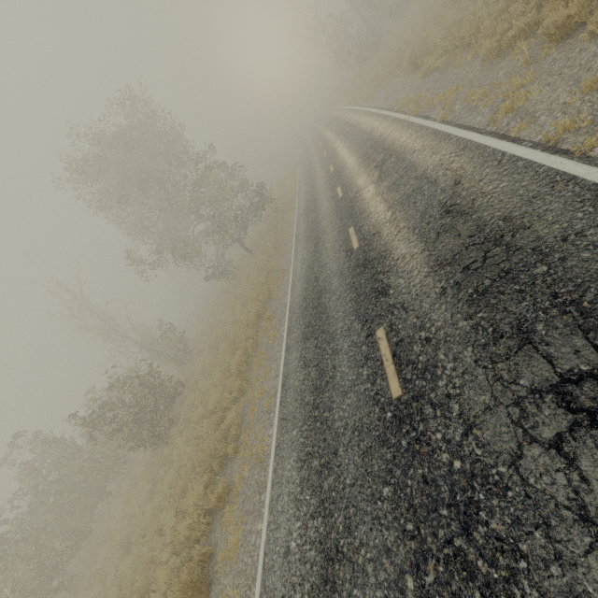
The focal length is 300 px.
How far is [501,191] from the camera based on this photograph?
5.04 m

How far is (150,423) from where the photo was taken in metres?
15.7

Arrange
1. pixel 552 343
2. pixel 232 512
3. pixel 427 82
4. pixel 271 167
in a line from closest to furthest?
1. pixel 552 343
2. pixel 232 512
3. pixel 427 82
4. pixel 271 167

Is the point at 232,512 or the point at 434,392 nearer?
the point at 434,392

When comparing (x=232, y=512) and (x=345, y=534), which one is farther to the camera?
(x=232, y=512)

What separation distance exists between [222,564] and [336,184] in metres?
14.1

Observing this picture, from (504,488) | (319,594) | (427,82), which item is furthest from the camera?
(427,82)

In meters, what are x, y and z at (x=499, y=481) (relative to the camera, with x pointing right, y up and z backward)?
(1.93, -1.76, -2.88)

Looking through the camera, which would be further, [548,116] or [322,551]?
[548,116]

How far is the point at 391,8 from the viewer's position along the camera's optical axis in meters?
26.5

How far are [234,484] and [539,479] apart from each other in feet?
23.3

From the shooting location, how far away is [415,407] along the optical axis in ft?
13.4

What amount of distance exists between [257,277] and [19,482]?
62.4ft

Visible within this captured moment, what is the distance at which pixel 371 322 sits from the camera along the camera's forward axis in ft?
19.6

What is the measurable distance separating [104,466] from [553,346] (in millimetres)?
25132

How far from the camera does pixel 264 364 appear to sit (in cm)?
1034

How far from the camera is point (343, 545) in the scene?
3908 mm

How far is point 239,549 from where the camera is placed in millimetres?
6133

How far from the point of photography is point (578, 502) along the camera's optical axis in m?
2.38

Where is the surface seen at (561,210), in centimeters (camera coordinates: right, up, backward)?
(345, 116, -394)

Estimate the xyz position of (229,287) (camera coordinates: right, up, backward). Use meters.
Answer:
(-5.94, 1.00, -25.50)

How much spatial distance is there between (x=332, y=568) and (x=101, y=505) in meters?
25.4

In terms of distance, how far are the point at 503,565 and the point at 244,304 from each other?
52.4 ft
